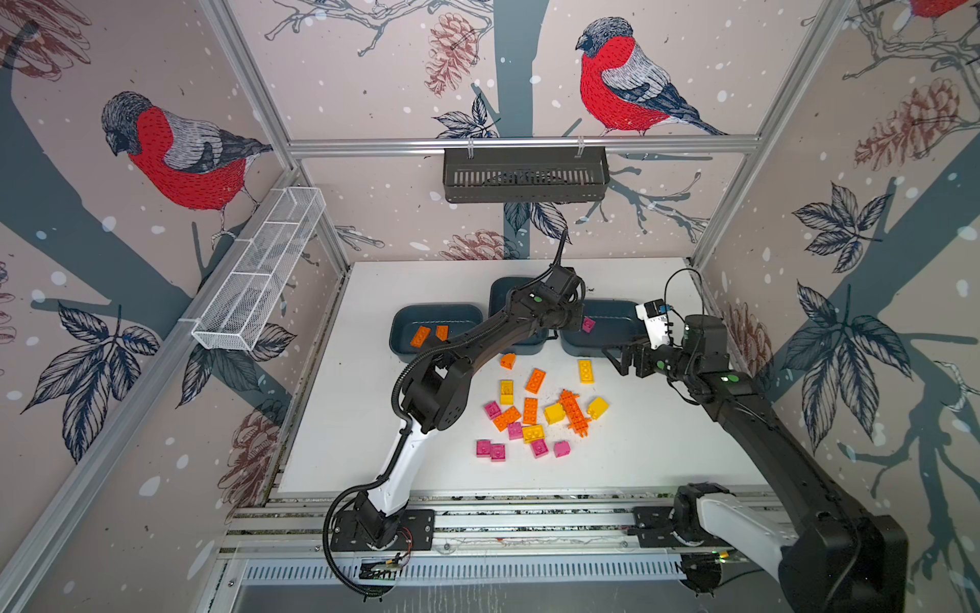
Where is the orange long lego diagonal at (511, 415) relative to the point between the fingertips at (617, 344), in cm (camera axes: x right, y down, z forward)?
-23.1, 18.2, 8.0
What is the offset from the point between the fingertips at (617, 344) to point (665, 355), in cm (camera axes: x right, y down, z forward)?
5.4, 0.6, -11.8
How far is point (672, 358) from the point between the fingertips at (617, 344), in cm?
14.5
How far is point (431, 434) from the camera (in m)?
0.584
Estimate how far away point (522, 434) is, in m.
0.861
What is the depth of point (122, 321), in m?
0.564
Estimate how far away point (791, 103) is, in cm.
87.0
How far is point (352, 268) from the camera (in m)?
1.268
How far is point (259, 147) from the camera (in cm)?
89.3
